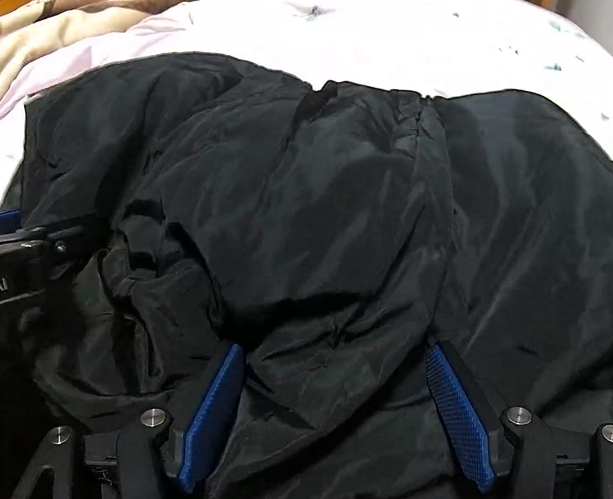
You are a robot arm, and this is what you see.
**Question:** Between the surface at x=330, y=127 and the surface at x=381, y=128, how far is it in mm?
**Answer:** 28 mm

**Question:** Between the surface at x=379, y=417 and the surface at x=360, y=288, how far is it in mm?
**Answer:** 42 mm

**Question:** Between the surface at x=97, y=108 and the surface at x=226, y=296, how far is it in mm?
**Answer:** 135 mm

